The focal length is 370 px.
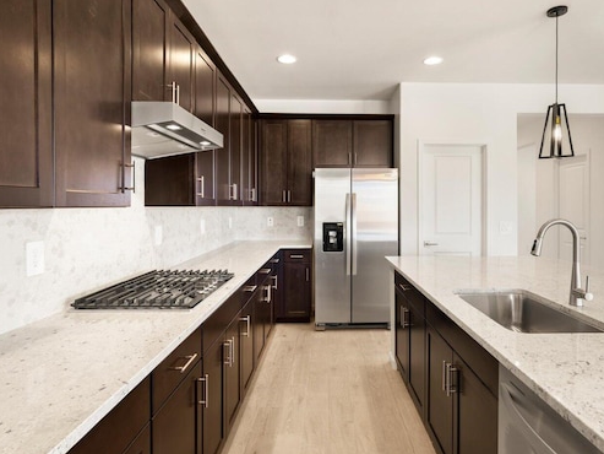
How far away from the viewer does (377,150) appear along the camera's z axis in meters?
4.34

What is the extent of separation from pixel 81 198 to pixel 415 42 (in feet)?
8.91

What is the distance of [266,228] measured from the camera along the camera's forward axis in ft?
16.1

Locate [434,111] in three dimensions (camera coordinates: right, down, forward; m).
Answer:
(1.47, -1.28, 3.90)

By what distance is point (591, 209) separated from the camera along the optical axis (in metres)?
4.20

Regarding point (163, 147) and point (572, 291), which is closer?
point (572, 291)

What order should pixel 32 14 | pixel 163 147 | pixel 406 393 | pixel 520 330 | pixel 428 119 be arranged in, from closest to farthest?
pixel 32 14, pixel 520 330, pixel 163 147, pixel 406 393, pixel 428 119

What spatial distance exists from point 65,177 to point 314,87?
3447 millimetres

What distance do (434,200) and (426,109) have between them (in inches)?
39.7

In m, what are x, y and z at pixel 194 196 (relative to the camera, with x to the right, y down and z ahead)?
(-0.67, -0.20, 2.42)

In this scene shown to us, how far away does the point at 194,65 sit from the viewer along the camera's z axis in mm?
2359

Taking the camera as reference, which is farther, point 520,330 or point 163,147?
point 163,147

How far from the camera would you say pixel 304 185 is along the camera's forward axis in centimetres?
451

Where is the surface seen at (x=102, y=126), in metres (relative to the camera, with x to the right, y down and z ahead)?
(-0.71, -0.36, 1.38)

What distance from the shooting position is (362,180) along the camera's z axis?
157 inches

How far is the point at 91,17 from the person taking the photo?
1.30 metres

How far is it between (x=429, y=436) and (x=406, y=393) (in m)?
0.56

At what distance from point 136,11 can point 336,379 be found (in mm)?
2667

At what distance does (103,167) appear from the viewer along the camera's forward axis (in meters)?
1.40

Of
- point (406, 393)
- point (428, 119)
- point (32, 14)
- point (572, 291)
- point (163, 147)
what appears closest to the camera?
point (32, 14)

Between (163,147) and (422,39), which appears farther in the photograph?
(422,39)

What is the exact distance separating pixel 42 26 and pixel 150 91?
2.33 ft

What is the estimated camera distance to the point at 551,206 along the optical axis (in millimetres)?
4962
